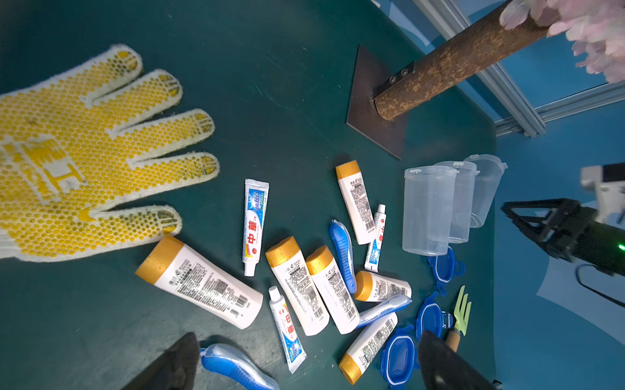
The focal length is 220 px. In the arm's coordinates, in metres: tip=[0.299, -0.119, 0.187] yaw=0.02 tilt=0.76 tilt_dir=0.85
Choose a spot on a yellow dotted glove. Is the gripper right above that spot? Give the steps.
Yellow dotted glove: pixel (85, 161)
Spot straight below the gripper: (225, 273)
Error right in the image ≈ -0.113 m
Error up in the image ≈ 0.099 m
Image right, in the arm's axes = (cos(yaw), sin(yaw)) = (cos(0.02), sin(0.02)) = (1.000, 0.020)
Image up, in the arm's axes = (-sin(yaw), cos(yaw)) = (-0.020, 1.000)
Move = error right × image right + error up × image up = -0.113 × (1.000, 0.020) + 0.099 × (-0.020, 1.000) = (-0.115, 0.097) m
New position = tip + move = (0.299, -0.119) + (-0.115, 0.097) = (0.184, -0.022) m
Length of the move = √((-0.115)² + 0.097²) = 0.150 m
Lined up (within 0.02 m)? 0.150 ≥ 0.02, so no
